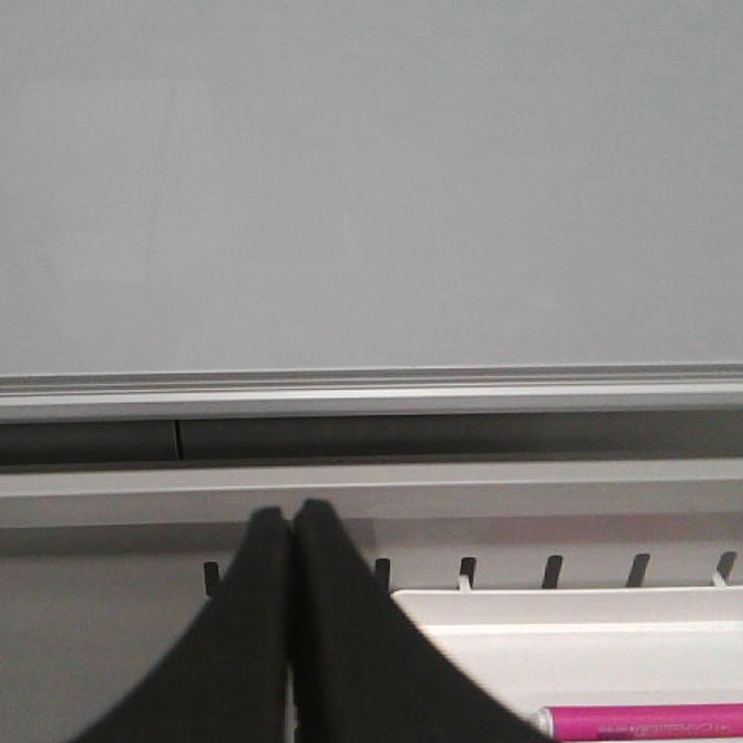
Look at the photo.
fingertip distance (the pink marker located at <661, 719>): 29.0 cm.
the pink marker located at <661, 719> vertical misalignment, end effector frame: 19.0 cm down.
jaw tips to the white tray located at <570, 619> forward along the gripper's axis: 20.4 cm.
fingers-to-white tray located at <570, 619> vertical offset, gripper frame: 18.1 cm down.
